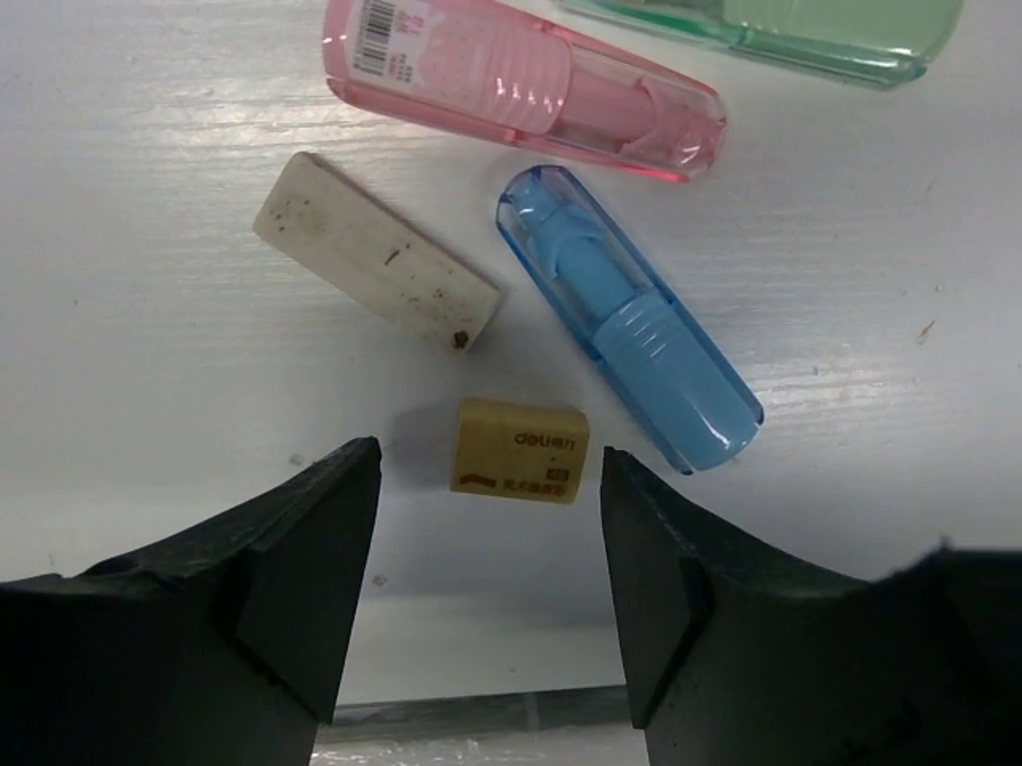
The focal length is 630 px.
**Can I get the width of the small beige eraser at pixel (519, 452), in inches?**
Probably around 1.3 in.

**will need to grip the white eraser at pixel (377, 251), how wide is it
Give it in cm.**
I'd estimate 2.1 cm.

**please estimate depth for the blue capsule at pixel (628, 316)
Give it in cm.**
14.2 cm, roughly.

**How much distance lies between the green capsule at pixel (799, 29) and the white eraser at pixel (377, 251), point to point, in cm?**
Looks like 9.8 cm.

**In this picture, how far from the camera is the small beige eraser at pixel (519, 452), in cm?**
Maybe 15.3 cm.

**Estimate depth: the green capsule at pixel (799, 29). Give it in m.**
Maybe 0.126 m.

